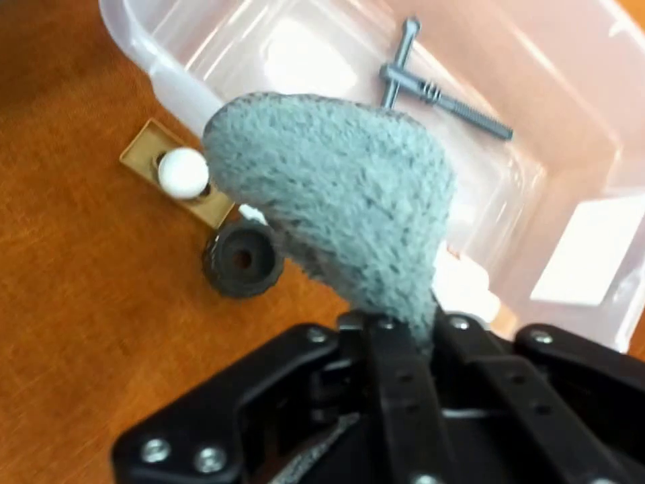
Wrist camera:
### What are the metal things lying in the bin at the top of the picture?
Bolts or screws

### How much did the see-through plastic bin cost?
The photo doesn't show what the bin cost, so I can't tell.

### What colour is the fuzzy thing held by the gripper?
Bluish grey

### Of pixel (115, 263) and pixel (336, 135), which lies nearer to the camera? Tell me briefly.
Pixel (336, 135) sits closer.

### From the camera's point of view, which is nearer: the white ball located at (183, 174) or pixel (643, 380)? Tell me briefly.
It looks like pixel (643, 380) is nearer.

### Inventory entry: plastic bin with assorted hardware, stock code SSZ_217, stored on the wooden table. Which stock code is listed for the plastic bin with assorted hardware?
The listed stock code is SSZ_217.

